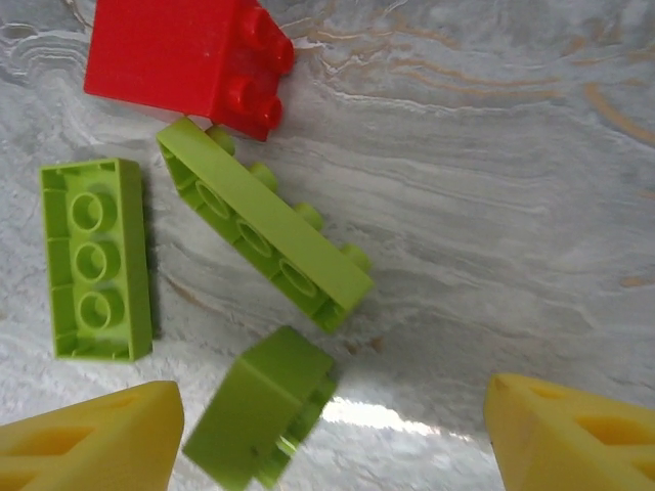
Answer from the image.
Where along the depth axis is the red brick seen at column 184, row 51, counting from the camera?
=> roughly 0.093 m
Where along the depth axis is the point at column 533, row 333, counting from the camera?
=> roughly 0.106 m
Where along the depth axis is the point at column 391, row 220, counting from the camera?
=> roughly 0.114 m
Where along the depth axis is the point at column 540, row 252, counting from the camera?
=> roughly 0.104 m
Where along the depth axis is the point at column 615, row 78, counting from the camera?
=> roughly 0.098 m
